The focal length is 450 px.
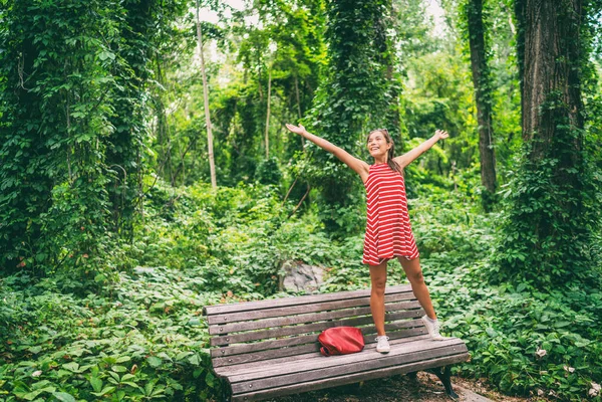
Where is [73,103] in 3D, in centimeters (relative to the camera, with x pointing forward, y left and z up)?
(560, 281, 121)

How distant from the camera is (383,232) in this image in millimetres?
3953

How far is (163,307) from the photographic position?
5.07m

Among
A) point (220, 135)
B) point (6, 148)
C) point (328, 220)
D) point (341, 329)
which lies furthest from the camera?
point (220, 135)

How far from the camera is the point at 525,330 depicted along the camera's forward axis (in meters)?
4.83

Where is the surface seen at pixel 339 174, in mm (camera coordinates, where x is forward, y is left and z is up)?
(9734, -829, 571)

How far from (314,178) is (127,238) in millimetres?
4257

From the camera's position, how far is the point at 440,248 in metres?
8.27

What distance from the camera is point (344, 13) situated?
32.0ft

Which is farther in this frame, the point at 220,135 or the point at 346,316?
the point at 220,135

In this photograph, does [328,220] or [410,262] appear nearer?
[410,262]

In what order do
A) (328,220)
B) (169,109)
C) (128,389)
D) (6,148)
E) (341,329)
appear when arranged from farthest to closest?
(169,109) > (328,220) > (6,148) > (341,329) > (128,389)

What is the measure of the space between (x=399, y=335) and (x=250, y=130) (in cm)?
1805

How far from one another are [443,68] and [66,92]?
61.8 feet

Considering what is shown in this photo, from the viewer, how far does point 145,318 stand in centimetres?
464

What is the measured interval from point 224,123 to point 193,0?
6025 mm

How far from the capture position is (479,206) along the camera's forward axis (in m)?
12.0

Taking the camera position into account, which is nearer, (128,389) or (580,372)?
(128,389)

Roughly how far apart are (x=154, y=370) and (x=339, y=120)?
7.10 m

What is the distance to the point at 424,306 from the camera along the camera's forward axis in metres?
4.27

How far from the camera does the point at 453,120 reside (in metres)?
21.2

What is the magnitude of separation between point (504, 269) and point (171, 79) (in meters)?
15.5

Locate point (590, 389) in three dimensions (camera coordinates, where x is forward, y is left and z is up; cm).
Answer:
(393, -251, -163)
